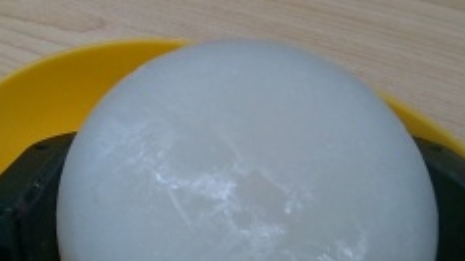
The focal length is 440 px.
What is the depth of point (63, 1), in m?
0.186
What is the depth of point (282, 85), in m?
0.076
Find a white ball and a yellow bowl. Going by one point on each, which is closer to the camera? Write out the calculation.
White ball: pixel (247, 209), depth ≈ 6.7 cm
Yellow bowl: pixel (37, 104), depth ≈ 11.1 cm
Comparison: 6.7 < 11.1
Closer to the camera: white ball
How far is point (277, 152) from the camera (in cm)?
7.0
